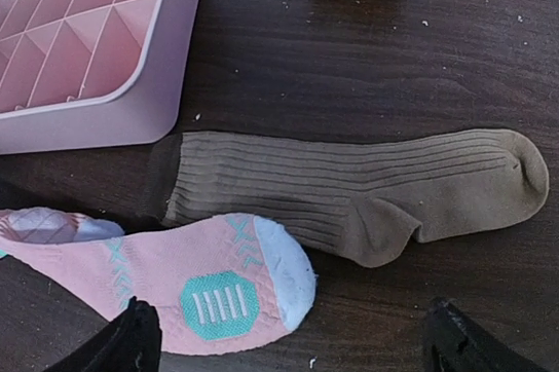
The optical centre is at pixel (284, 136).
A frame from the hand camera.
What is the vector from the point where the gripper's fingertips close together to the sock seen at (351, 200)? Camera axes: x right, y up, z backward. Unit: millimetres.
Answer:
(44, 11, -139)
